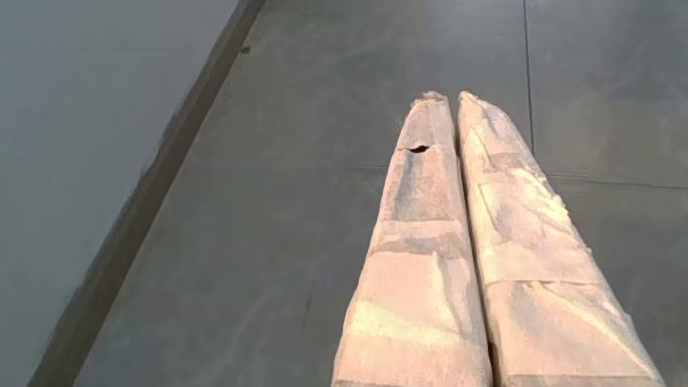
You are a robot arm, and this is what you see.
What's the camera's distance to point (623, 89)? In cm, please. Its depth is about 121.4cm.
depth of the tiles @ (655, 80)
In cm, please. Depth: 122.5cm.
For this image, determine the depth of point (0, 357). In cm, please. Roughly 77.9cm.
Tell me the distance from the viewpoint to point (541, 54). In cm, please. 131.2cm from the camera.
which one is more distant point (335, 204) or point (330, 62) point (330, 62)
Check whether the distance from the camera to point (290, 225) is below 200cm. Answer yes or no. yes
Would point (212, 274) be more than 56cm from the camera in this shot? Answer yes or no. yes
